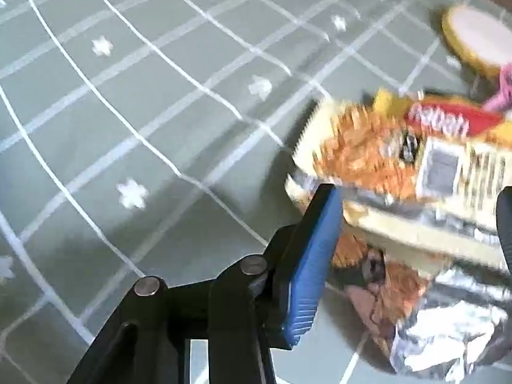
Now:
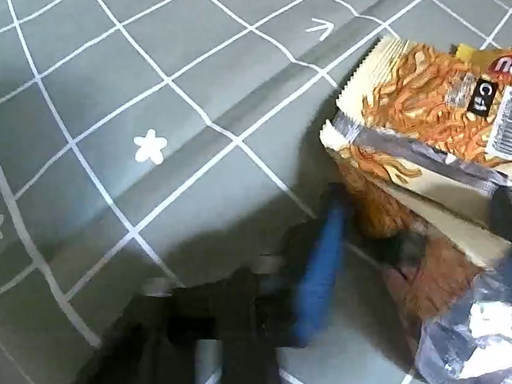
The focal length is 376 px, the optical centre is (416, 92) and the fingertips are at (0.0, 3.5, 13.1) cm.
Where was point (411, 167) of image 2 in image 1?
[359, 209]
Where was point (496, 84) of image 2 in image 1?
[420, 136]
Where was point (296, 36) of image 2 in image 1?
[240, 95]
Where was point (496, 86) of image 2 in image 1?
[420, 138]
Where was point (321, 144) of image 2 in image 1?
[285, 195]
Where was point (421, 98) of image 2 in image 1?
[360, 152]
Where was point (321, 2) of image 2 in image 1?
[259, 63]
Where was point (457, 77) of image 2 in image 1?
[387, 133]
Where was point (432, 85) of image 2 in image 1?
[368, 141]
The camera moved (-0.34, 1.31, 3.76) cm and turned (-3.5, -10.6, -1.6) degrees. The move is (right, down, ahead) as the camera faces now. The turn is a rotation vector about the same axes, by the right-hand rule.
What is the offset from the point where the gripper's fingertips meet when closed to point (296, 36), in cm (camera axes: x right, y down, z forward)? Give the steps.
Same point in image 1: (240, 95)
Lens distortion: large, but it has little effect on this depth
Without the rotation = (240, 95) rotated by (3.5, 10.6, 1.6) degrees = (319, 69)
Parallax in y = 69 - 36 = 33 px
Pixels from centre = 69 - 92 = -23 px
Depth = (focal length × move down - pixels from centre × move ahead) / parallax = (376 × 1.31 - (-23) × 3.76) / 33 = (492.56 - (-86.48)) / 33 = 579.04 / 33 = 17.5 cm
Right of the camera ≈ -5.9 cm
Down from the camera ≈ -2.7 cm
Offset = (right, down, depth) - fingertips = (-5.9, -2.7, 17.5) - (0.0, 3.5, 13.1) = (-5.9, -6.2, 4.4) cm
If I closed now, would that point be between the fingertips? no
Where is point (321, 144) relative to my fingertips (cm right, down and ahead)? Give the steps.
Same point in image 1: (285, 195)
Lens distortion: too large to triangulate
Estimated depth ≈ 13.7 cm
Right of the camera = (x - centre x) × depth / focal length = (321 - 416) × 13.7 / 376 = -3.5 cm
Down from the camera = (y - centre y) × depth / focal length = (144 - 92) × 13.7 / 376 = 1.9 cm
Offset = (right, down, depth) - fingertips = (-3.5, 1.9, 13.7) - (0.0, 3.5, 13.1) = (-3.5, -1.6, 0.6) cm
If I closed now, would that point be between the fingertips? maybe
